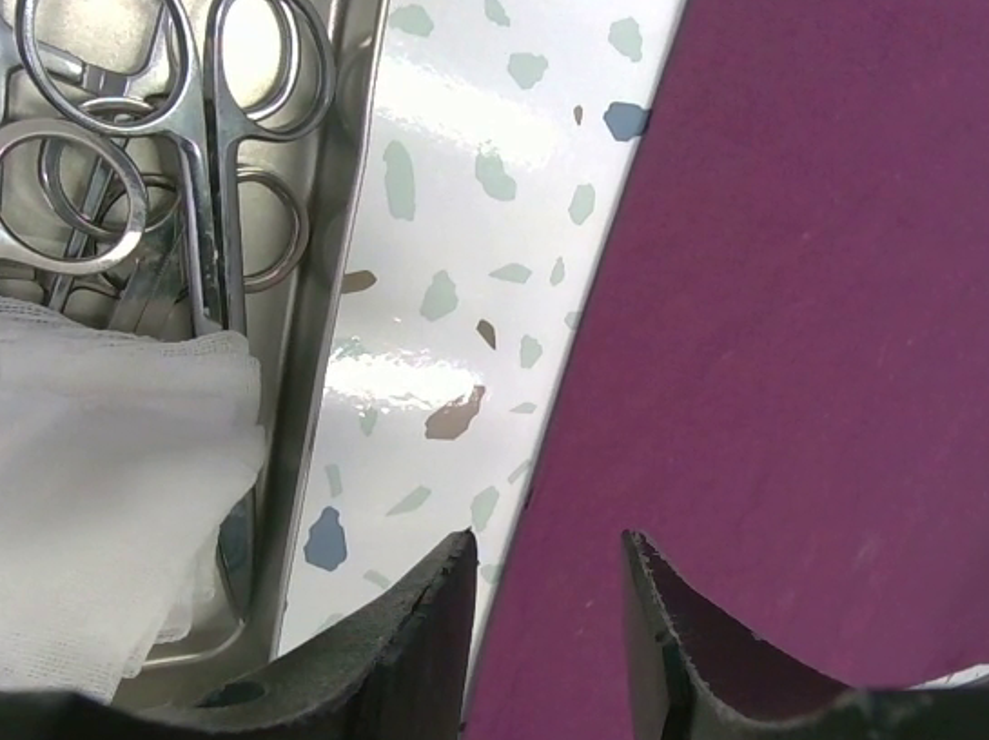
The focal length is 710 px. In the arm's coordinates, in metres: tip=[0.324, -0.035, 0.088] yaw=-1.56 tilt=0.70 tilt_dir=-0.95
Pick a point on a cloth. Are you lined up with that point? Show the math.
Cloth: pixel (127, 438)
Spot straight below the gripper: (406, 405)
Gap right in the image: about -0.068 m
Gap up in the image: about 0.022 m (measured in the arm's xy plane; from this camera angle, the point appears below the landing spot)
Image right, in the arm's axes = (cos(yaw), sin(yaw)) = (cos(-1.56), sin(-1.56)) = (0.011, -1.000)
Image up, in the arm's axes = (-sin(yaw), cos(yaw)) = (1.000, 0.011)
Move = gap right * image right + gap up * image up = -0.068 * (0.011, -1.000) + 0.022 * (1.000, 0.011) = (0.021, 0.068) m
Target = tip + move = (0.324, -0.035) + (0.021, 0.068) = (0.345, 0.033) m
Distance to move = sqrt(0.021^2 + 0.068^2) = 0.071 m
Lined up (within 0.02 m)? 0.071 >= 0.02, so no
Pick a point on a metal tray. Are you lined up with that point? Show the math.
Metal tray: pixel (102, 20)
Spot straight below the gripper: (406, 405)
Gap right in the image: about -0.052 m
Gap up in the image: about 0.096 m
Image right, in the arm's axes = (cos(yaw), sin(yaw)) = (cos(-1.56), sin(-1.56)) = (0.011, -1.000)
Image up, in the arm's axes = (-sin(yaw), cos(yaw)) = (1.000, 0.011)
Move = gap right * image right + gap up * image up = -0.052 * (0.011, -1.000) + 0.096 * (1.000, 0.011) = (0.095, 0.053) m
Target = tip + move = (0.324, -0.035) + (0.095, 0.053) = (0.419, 0.018) m
Distance to move = sqrt(0.095^2 + 0.053^2) = 0.109 m
Lined up (within 0.02 m)? 0.109 >= 0.02, so no
